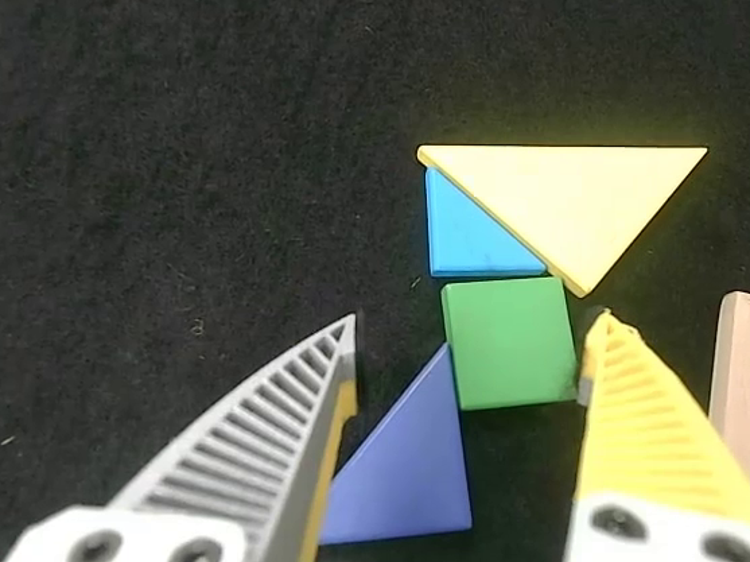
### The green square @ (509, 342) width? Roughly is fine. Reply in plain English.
Roughly 4 cm.

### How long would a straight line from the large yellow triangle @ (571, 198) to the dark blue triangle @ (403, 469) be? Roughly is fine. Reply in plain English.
It's about 10 cm.

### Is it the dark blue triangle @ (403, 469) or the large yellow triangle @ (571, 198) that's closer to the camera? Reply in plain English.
I'd say the dark blue triangle.

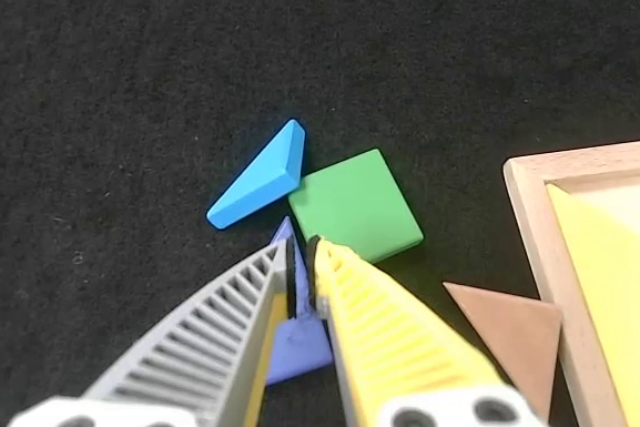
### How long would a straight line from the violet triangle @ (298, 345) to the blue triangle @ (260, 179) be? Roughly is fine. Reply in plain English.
It's about 5 cm.

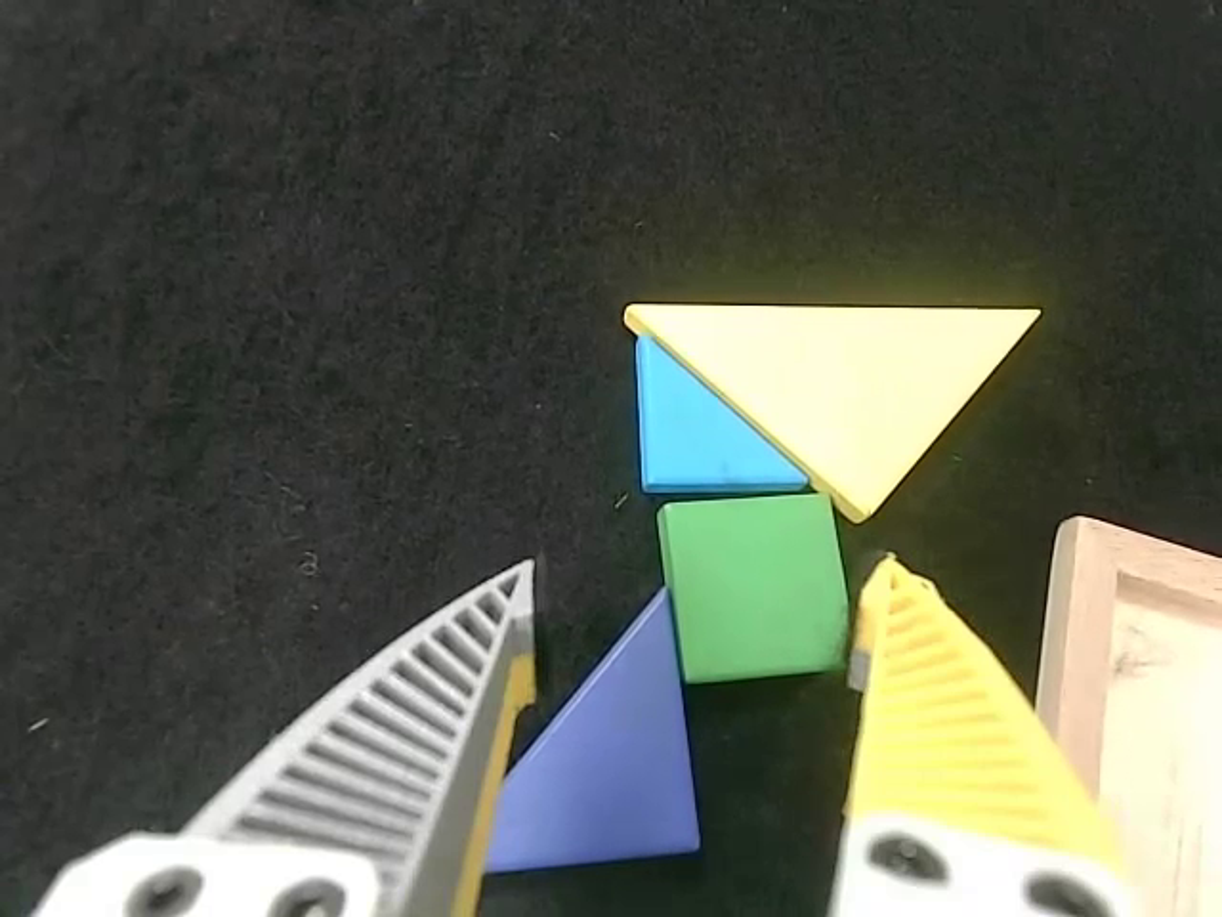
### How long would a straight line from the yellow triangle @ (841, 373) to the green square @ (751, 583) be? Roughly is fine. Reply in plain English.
It's about 5 cm.

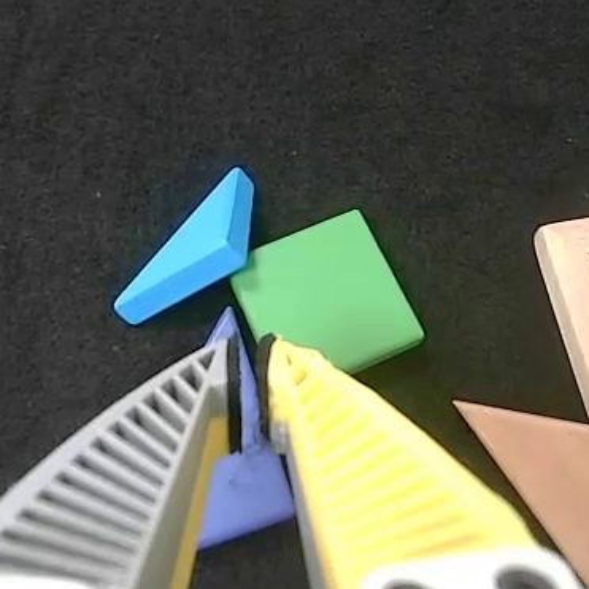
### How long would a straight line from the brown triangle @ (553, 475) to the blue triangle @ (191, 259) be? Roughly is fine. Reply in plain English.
It's about 9 cm.

